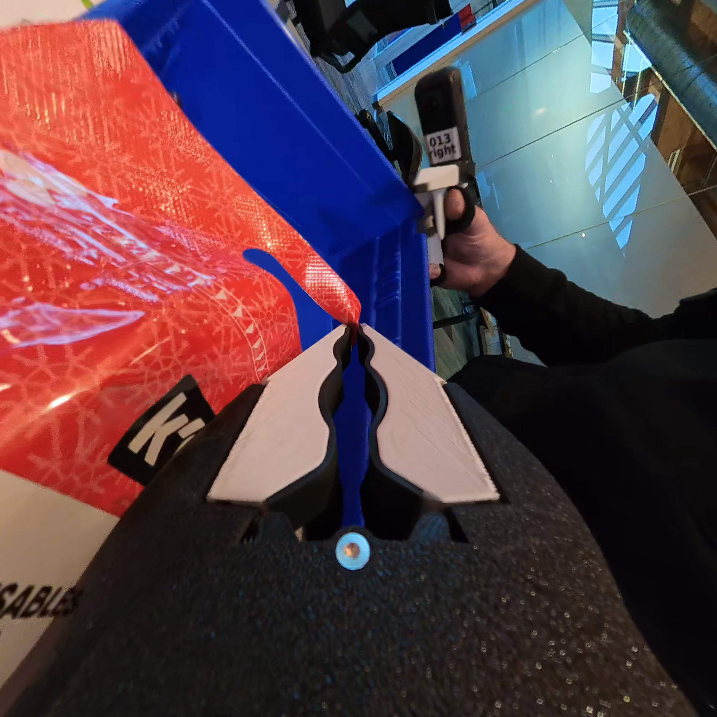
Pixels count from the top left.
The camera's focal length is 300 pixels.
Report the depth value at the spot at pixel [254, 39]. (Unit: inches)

7.2in.

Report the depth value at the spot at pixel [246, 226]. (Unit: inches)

4.4in.

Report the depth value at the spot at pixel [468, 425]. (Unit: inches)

3.2in.

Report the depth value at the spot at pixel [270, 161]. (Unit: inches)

9.3in.

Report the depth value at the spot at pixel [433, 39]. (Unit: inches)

146.6in.

